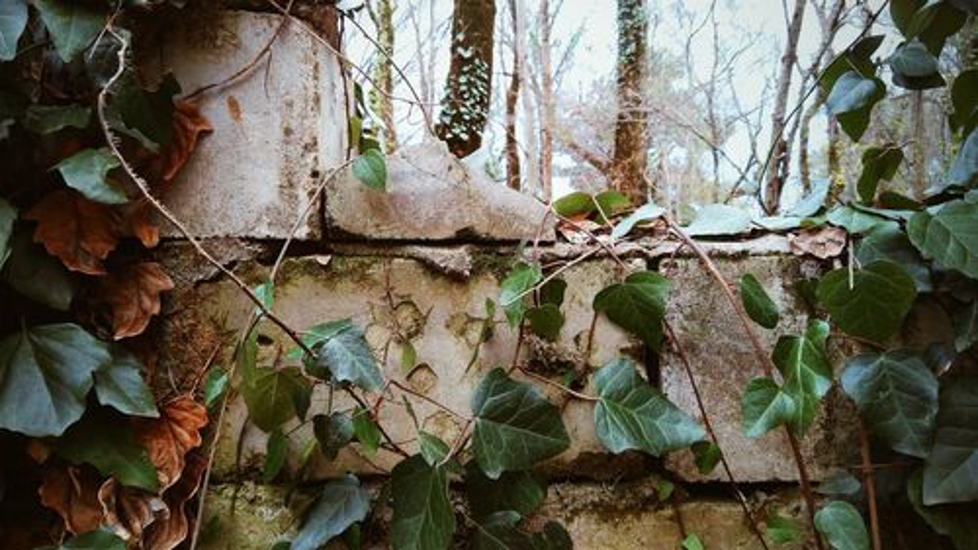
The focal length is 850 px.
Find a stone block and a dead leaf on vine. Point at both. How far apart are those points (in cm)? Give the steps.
Stone block: at (423, 325), depth ≈ 72.3 cm
Dead leaf on vine: at (75, 229), depth ≈ 65.7 cm
Difference across the image ≈ 27.6 cm
Depth difference = 72.3 - 65.7 = 6.6 cm
Total distance = √(difference across the image² + depth difference²) = √(27.6² + 6.6²) = 28.4 cm
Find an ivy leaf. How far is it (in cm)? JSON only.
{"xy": [638, 413], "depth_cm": 67.2}
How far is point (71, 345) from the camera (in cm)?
62.8
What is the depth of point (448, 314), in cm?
72.5
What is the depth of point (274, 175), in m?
0.725
